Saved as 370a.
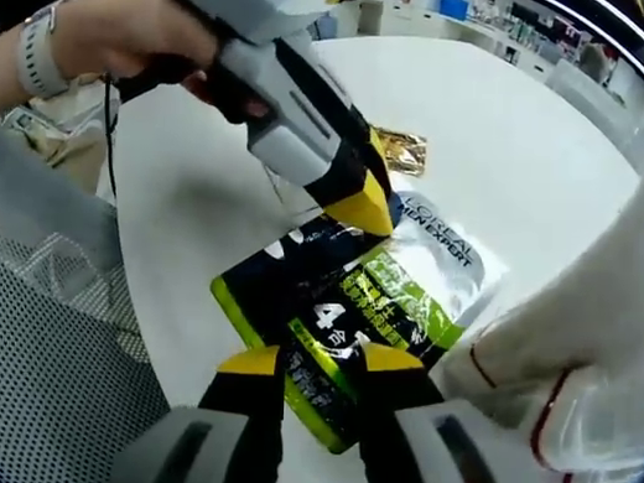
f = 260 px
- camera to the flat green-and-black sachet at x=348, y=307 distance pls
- 0.134 m
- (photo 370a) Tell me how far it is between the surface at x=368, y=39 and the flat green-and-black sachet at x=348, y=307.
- 0.626 m
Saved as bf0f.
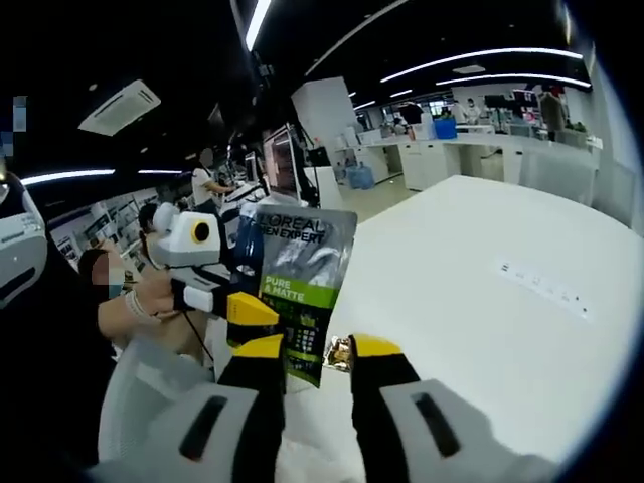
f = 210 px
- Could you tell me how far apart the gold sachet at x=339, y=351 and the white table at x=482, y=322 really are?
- 0.242 m
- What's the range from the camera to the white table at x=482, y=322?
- 0.245 m
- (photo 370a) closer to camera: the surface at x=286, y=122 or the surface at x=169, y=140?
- the surface at x=286, y=122
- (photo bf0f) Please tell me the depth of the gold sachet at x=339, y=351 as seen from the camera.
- 0.310 m
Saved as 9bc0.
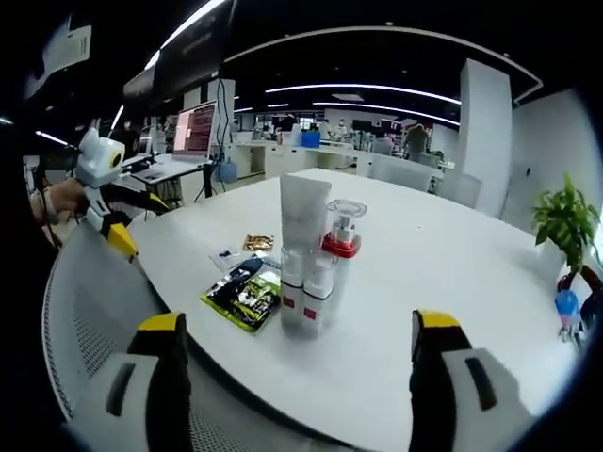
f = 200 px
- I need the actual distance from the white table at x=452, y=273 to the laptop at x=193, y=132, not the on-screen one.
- 0.982 m
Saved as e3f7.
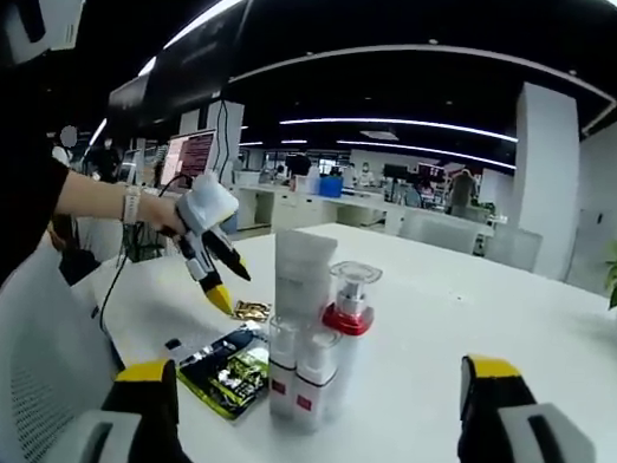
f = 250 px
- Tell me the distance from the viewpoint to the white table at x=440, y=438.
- 0.162 m
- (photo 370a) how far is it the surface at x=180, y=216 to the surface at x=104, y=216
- 0.090 m
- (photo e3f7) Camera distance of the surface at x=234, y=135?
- 4.561 m
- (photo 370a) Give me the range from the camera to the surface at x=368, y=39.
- 0.476 m
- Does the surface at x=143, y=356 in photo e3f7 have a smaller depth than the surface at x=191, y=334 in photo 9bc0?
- no
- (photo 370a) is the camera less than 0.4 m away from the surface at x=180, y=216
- yes
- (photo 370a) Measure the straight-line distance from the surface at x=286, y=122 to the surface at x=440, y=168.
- 0.164 m
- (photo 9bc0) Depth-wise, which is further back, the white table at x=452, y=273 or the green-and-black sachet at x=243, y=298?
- the white table
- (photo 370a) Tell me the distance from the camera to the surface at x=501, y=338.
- 0.075 m
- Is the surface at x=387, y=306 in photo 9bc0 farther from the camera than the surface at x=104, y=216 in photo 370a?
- yes
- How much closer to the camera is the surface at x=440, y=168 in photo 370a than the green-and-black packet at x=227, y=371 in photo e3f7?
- 0.051 m
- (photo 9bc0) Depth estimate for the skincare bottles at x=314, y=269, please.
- 0.188 m
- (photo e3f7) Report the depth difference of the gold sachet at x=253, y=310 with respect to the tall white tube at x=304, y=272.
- 0.211 m
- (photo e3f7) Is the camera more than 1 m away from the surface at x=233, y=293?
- no
